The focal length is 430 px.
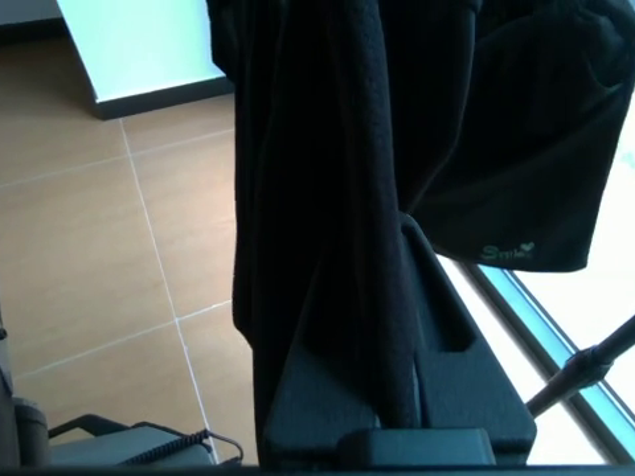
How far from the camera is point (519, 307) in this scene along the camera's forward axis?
1.27 metres

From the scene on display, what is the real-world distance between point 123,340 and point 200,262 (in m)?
0.31

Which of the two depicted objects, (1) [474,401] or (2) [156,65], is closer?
(1) [474,401]

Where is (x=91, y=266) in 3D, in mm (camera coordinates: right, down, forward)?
(-699, 89, 1361)

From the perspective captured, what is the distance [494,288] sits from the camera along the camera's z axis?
4.325 feet

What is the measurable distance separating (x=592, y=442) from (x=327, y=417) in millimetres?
1364

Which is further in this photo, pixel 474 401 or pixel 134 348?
pixel 134 348

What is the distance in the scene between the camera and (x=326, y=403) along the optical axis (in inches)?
3.02

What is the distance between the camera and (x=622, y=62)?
40.8cm

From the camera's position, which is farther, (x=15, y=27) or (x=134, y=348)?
(x=15, y=27)

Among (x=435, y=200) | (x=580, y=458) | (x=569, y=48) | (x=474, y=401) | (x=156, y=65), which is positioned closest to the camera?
(x=474, y=401)

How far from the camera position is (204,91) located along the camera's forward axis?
73.71 inches

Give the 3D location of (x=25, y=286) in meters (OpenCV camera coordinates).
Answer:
(-0.871, 0.145, 1.314)

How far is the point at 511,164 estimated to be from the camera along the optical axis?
0.53 meters

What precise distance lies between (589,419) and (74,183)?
1811 mm

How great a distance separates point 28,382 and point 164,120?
3.498 ft

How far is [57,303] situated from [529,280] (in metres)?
1.44

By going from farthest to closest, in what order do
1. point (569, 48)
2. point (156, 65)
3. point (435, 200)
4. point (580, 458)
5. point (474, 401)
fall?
point (156, 65) > point (580, 458) > point (435, 200) > point (569, 48) > point (474, 401)

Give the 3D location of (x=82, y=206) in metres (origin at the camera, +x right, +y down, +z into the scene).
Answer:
(-0.798, -0.106, 1.496)

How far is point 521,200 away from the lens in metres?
0.57

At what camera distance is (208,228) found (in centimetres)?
146.0

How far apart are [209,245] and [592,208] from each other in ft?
3.71

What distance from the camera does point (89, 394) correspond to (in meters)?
1.13
